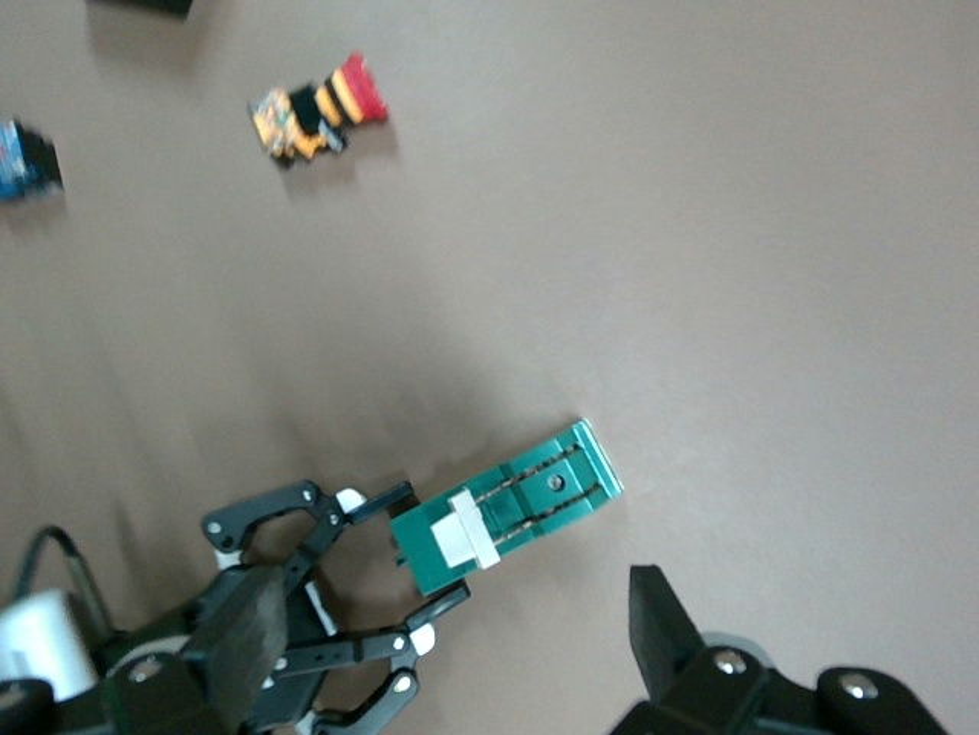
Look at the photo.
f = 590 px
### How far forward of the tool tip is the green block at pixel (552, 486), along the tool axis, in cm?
Around 13.2 cm to go.

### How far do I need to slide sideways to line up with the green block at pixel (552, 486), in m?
For the green block at pixel (552, 486): 0.042 m to the right.

